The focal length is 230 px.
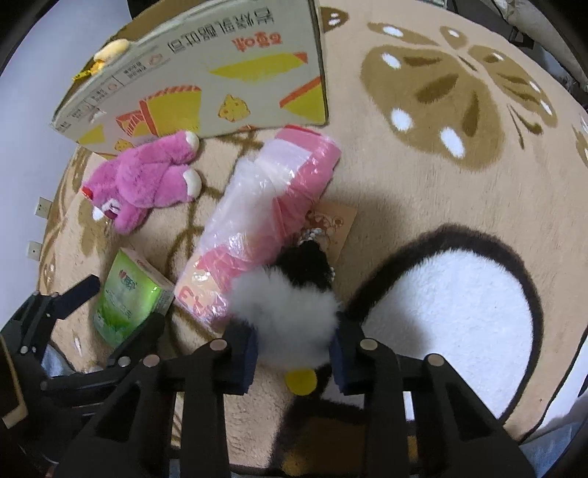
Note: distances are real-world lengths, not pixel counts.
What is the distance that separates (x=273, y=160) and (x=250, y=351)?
103 mm

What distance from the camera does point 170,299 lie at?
0.138 meters

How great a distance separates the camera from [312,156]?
0.125 metres

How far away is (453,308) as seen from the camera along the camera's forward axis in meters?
0.115

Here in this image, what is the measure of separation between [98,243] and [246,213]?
188mm

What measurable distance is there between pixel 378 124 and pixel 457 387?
16.9cm

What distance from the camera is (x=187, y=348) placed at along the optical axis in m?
0.138

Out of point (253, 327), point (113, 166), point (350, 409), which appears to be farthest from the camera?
point (113, 166)

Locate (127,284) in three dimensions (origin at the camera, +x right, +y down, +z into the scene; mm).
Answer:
(-114, 28, 124)

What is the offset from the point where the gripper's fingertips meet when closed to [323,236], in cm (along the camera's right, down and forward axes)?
(1.7, -4.1, 0.7)

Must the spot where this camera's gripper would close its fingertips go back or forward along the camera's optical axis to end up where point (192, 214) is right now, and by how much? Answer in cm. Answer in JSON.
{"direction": "forward", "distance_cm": 3.1}

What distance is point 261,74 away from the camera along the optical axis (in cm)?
10.3

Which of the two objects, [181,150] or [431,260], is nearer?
[431,260]

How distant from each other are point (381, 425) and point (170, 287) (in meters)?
0.148

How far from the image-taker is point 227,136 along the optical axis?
17.0 centimetres

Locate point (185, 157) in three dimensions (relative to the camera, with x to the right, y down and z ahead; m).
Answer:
(-0.086, -0.069, 0.156)

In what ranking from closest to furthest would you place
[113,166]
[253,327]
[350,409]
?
[253,327]
[350,409]
[113,166]

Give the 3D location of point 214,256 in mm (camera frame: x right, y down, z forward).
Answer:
(-44, 7, 122)

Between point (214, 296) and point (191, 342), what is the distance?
0.052 meters

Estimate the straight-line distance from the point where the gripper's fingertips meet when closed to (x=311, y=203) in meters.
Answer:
0.062

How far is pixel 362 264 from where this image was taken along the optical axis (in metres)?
0.131

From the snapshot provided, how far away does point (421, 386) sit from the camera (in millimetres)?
60

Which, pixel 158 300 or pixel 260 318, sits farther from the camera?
pixel 158 300

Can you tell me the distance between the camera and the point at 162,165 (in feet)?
0.457

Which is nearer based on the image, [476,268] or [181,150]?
[476,268]

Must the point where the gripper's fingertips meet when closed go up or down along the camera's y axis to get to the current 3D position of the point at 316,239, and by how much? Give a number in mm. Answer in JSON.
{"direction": "up", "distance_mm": 39}

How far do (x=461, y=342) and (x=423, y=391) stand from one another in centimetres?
8.6
